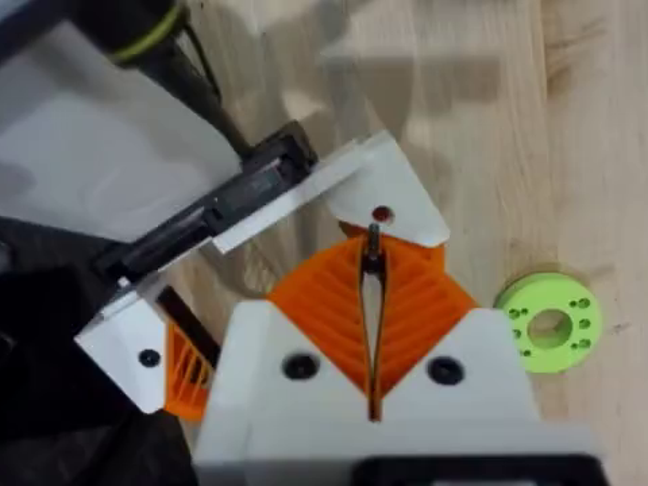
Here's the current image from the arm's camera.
Question: Tell me the distance from the camera to the spot at <64, 114>.
Answer: 11.9 centimetres

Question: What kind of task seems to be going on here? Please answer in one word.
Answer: Assembly

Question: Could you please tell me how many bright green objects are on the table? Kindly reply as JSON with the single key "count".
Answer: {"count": 1}

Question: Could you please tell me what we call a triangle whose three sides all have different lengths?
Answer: A scalene triangle

Question: dist the screw seen at <371, 243> to the spot at <255, 324>?
Answer: 5.5 centimetres

Question: Looking at this photo, what's the depth of the spot at <176, 315>?
Answer: 23.8 centimetres

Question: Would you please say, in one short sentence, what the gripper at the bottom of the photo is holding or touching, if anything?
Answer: It appears to be holding a small, dark, bolt-like piece between its fingertips.

Question: From where this photo was taken, how far away is the screw seen at <371, 243>?
Answer: 18.2 centimetres

